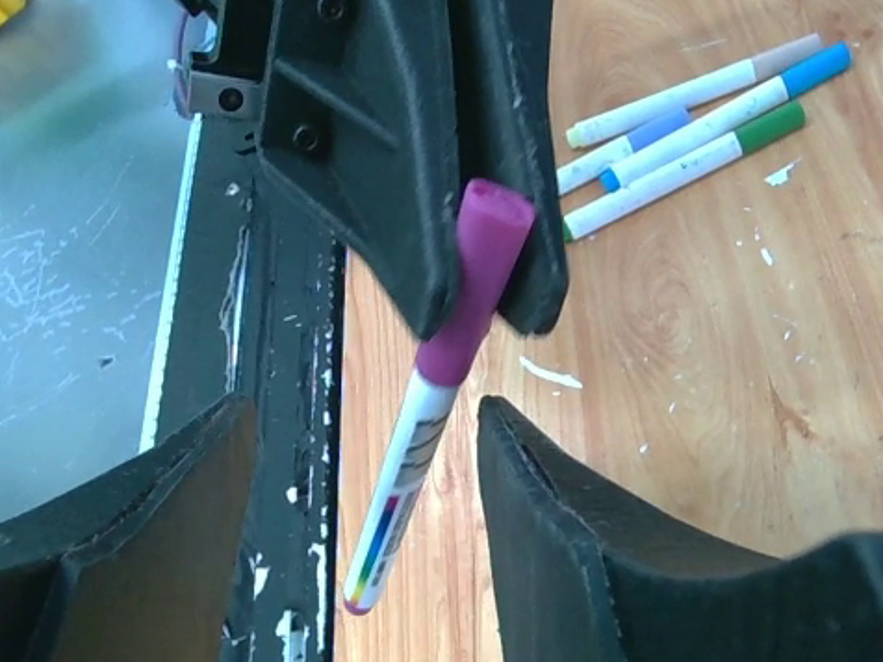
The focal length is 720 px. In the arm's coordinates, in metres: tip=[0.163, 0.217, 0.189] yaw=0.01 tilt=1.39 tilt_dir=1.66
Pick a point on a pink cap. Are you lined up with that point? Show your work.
Pink cap: at (498, 216)
Where the gripper would land, going straight down: (560, 565)
Offset right in the picture ≈ 0.040 m (as if seen from straight overhead; perspective puts the point's pixel left of the landing spot)
Offset up in the picture ≈ 0.015 m
Picture right, in the arm's axes = (cos(yaw), sin(yaw)) = (cos(0.01), sin(0.01)) = (1.000, 0.010)
Picture up, in the arm's axes = (-sin(yaw), cos(yaw)) = (-0.010, 1.000)
Move = offset right × picture right + offset up × picture up = 0.040 × (1.000, 0.010) + 0.015 × (-0.010, 1.000) = (0.040, 0.015) m
New position = tip + move = (0.163, 0.217) + (0.040, 0.015) = (0.203, 0.232) m
Distance to move = √(0.040² + 0.015²) = 0.043 m
Lined up (within 0.02 m)? 0.043 ≥ 0.02, so no
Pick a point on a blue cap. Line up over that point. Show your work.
Blue cap: at (831, 62)
Where the gripper would land, going straight down: (560, 565)
Offset right in the picture ≈ 0.153 m
Offset up in the picture ≈ 0.209 m
Picture right, in the arm's axes = (cos(yaw), sin(yaw)) = (cos(0.01), sin(0.01)) = (1.000, 0.010)
Picture up, in the arm's axes = (-sin(yaw), cos(yaw)) = (-0.010, 1.000)
Move = offset right × picture right + offset up × picture up = 0.153 × (1.000, 0.010) + 0.209 × (-0.010, 1.000) = (0.151, 0.211) m
New position = tip + move = (0.163, 0.217) + (0.151, 0.211) = (0.314, 0.428) m
Distance to move = √(0.151² + 0.211²) = 0.259 m
Already lined up (within 0.02 m)? 0.259 ≥ 0.02, so no
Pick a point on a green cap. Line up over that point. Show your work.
Green cap: at (781, 121)
Where the gripper would land, going straight down: (560, 565)
Offset right in the picture ≈ 0.126 m
Offset up in the picture ≈ 0.184 m
Picture right, in the arm's axes = (cos(yaw), sin(yaw)) = (cos(0.01), sin(0.01)) = (1.000, 0.010)
Picture up, in the arm's axes = (-sin(yaw), cos(yaw)) = (-0.010, 1.000)
Move = offset right × picture right + offset up × picture up = 0.126 × (1.000, 0.010) + 0.184 × (-0.010, 1.000) = (0.124, 0.185) m
New position = tip + move = (0.163, 0.217) + (0.124, 0.185) = (0.287, 0.402) m
Distance to move = √(0.124² + 0.185²) = 0.223 m
Already lined up (within 0.02 m)? 0.223 ≥ 0.02, so no
